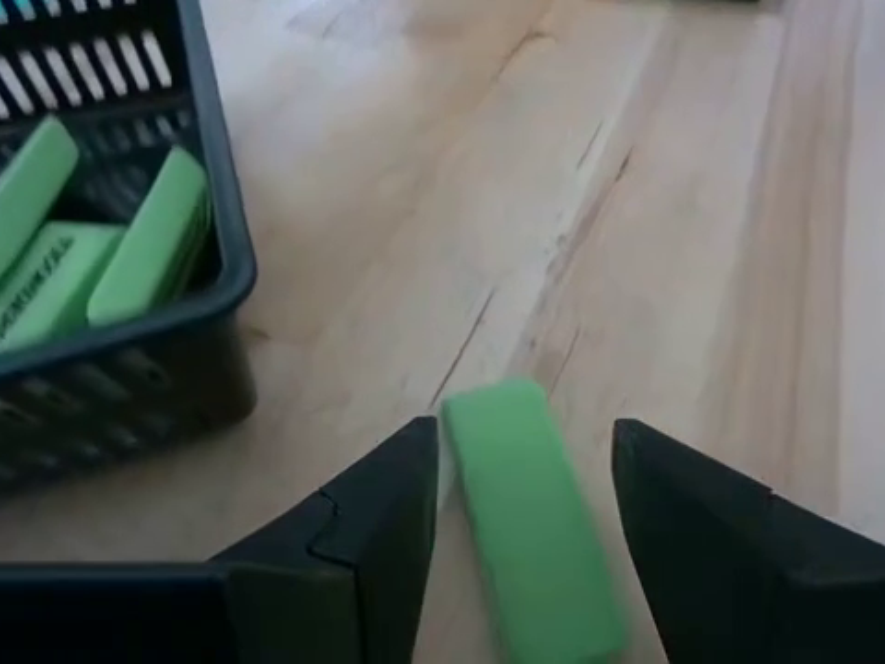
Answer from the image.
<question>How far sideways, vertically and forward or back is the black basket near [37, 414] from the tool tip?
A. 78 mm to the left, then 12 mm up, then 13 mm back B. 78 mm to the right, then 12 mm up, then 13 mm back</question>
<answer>A</answer>
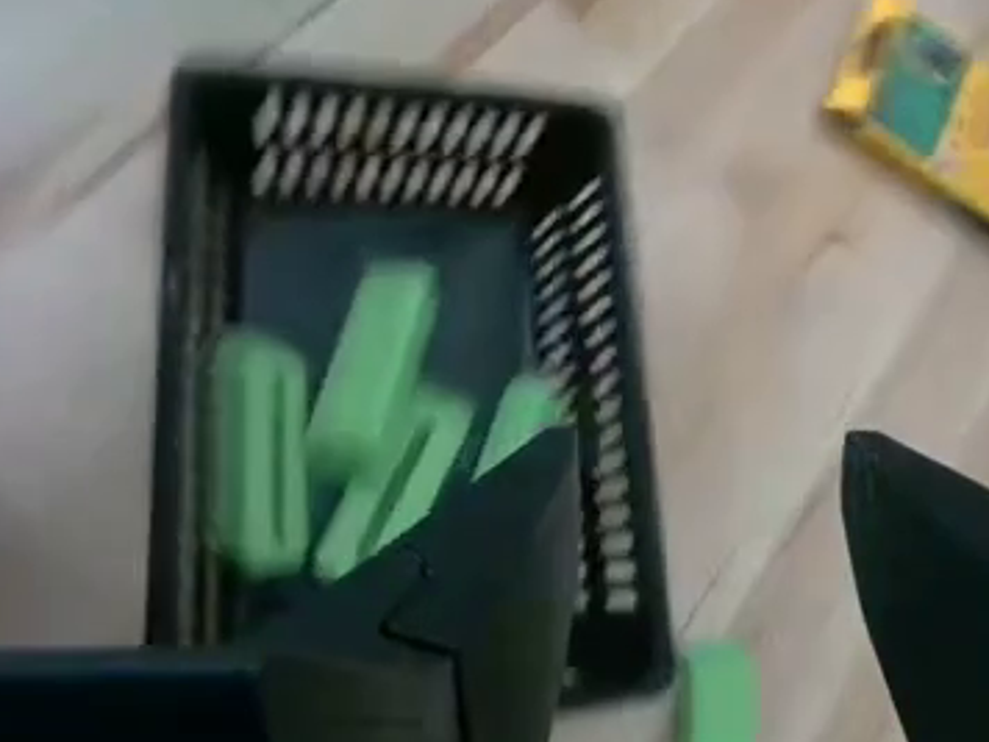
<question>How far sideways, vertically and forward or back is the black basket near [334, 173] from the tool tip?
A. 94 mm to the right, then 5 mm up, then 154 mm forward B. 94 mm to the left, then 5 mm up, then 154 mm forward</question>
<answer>B</answer>
